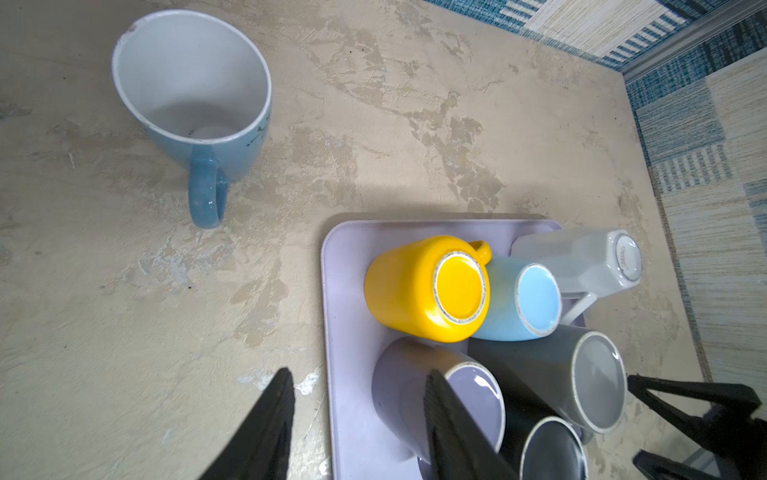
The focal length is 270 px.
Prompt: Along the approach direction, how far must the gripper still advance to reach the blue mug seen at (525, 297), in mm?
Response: 116

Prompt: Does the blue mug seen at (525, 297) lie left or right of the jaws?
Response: right

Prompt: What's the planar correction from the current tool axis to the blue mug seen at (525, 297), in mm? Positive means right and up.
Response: [136, -60]

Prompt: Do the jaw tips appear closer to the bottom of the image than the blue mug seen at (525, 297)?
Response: yes

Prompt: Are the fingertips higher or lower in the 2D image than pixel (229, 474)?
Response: higher

